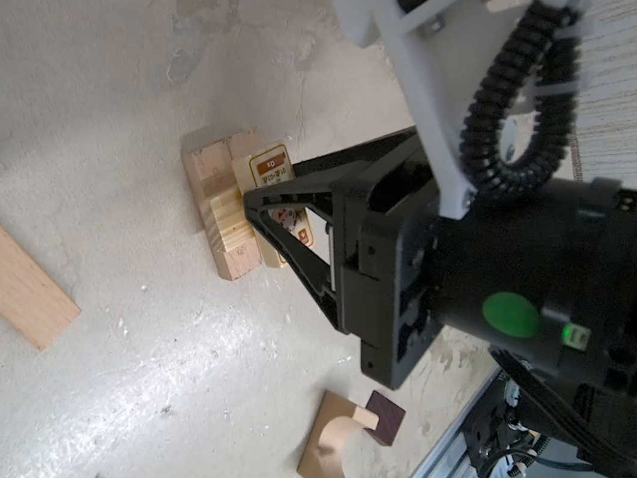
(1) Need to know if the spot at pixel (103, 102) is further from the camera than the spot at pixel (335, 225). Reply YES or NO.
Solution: YES.
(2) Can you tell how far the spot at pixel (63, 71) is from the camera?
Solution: 17.9 cm.
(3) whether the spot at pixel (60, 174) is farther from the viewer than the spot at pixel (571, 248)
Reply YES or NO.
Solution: YES.
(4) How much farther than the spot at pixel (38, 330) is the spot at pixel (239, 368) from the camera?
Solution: 9.7 cm.
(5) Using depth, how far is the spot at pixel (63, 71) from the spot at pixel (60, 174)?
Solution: 4.7 cm.
